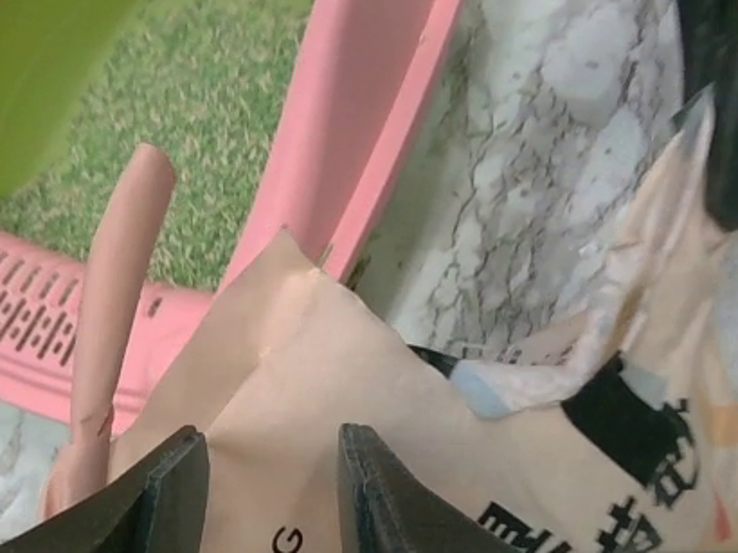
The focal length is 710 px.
If this picture were projected onto a screen, which side would the litter box located at (72, 36) be on for the audience in front: left or right?
[1] right
[2] left
2
Is the litter box located at (72, 36)'s pixel x-coordinate less than half the image width?
[1] no
[2] yes
2
